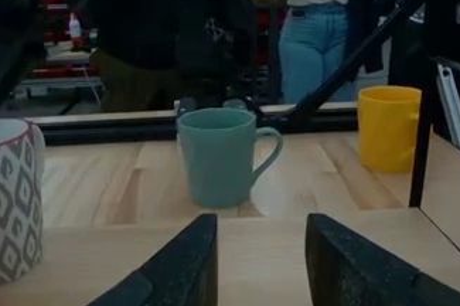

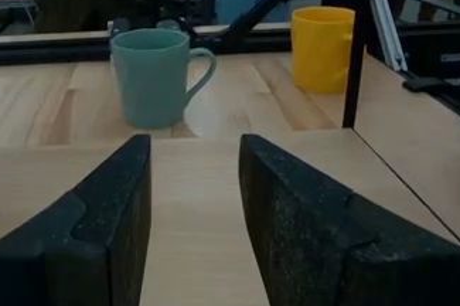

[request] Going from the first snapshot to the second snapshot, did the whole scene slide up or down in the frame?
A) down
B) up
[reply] B
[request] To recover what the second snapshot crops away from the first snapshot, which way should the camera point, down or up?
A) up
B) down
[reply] A
